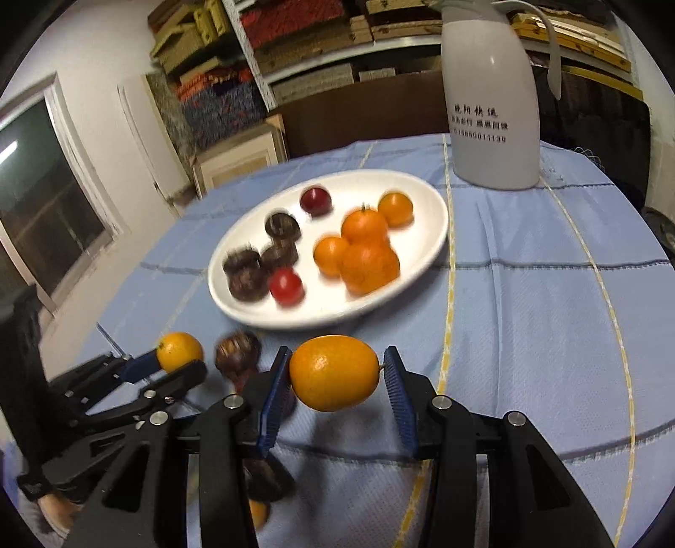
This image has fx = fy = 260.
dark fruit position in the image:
(261, 476)
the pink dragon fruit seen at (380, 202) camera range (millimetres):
not visible
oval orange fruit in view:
true
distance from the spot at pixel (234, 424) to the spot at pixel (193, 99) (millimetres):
1725
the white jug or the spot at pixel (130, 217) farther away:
spot at pixel (130, 217)
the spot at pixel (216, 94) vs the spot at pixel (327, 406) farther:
spot at pixel (216, 94)
